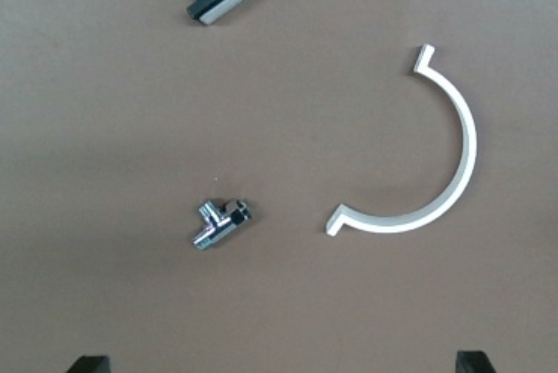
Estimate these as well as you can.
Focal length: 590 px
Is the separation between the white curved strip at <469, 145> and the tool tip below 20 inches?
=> Yes
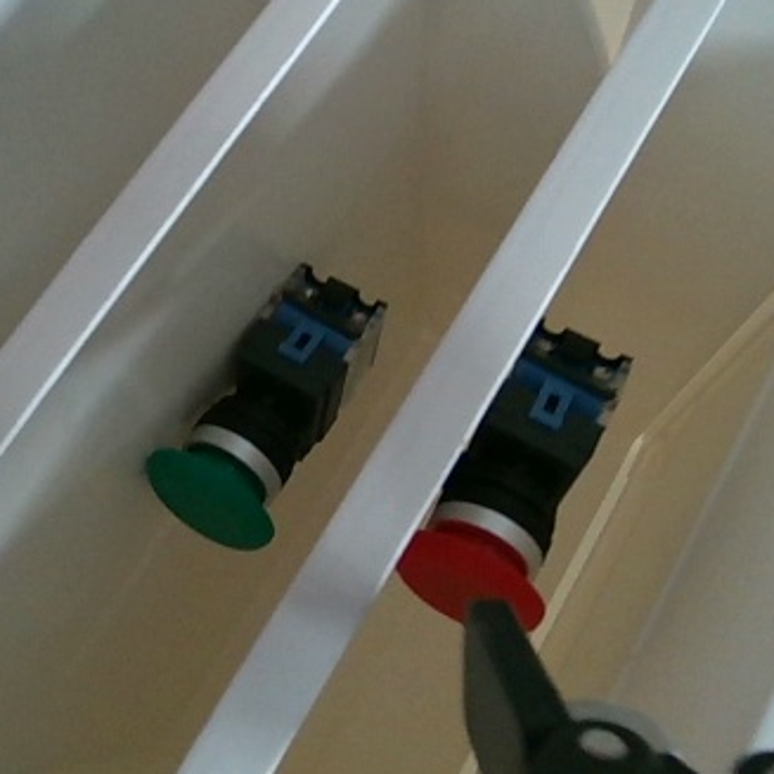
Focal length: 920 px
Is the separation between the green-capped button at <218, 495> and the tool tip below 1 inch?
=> No
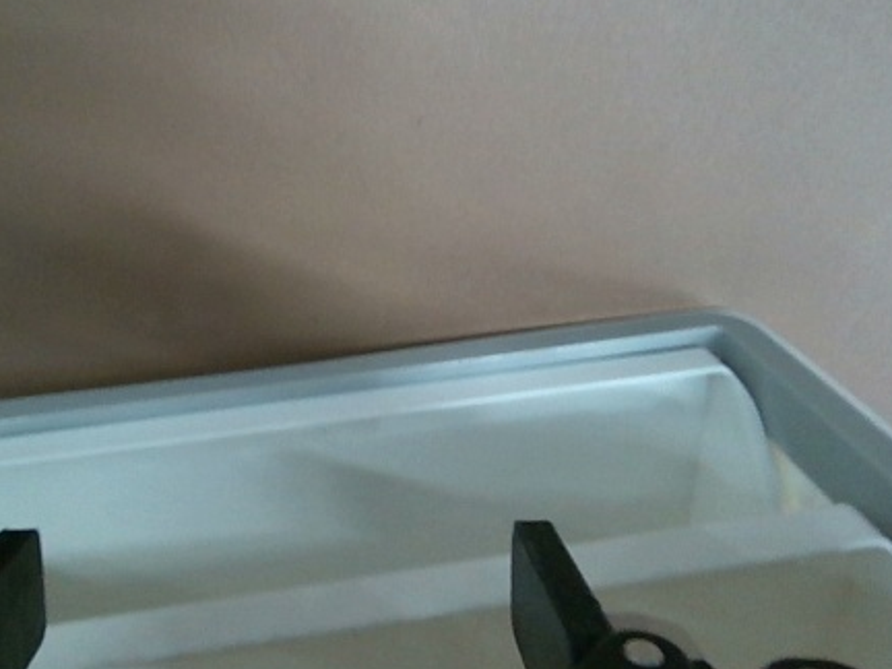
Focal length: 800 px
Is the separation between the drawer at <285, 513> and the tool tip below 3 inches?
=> Yes
